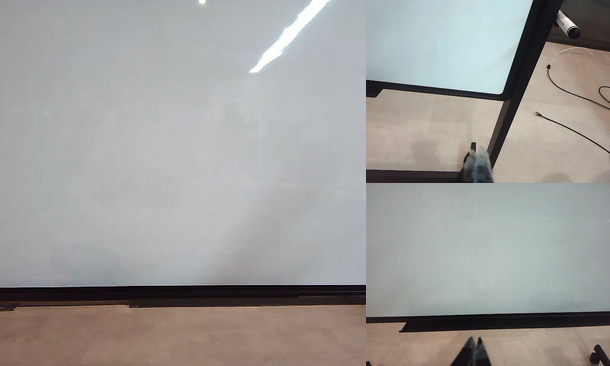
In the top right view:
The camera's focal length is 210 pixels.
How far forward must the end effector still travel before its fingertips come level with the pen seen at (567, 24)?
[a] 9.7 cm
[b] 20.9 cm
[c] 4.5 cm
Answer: [b]
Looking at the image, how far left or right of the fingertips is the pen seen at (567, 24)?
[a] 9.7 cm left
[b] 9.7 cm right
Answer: [b]
